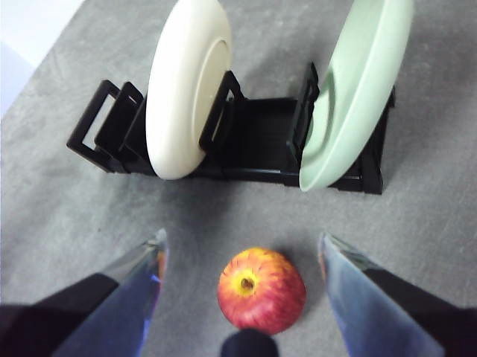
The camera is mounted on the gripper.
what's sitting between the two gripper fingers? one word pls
Apple
Work out how far the gripper fingertips are from the apple at x=261, y=288.
15.4 cm.
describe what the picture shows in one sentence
A gripper is positioned over a red apple on a grey surface, with a black rack holding a white plate and a pale green plate behind it.
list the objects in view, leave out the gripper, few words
red apple, black rack, white plate, pale green plate
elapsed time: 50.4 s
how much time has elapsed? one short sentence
50.4 s have elapsed.
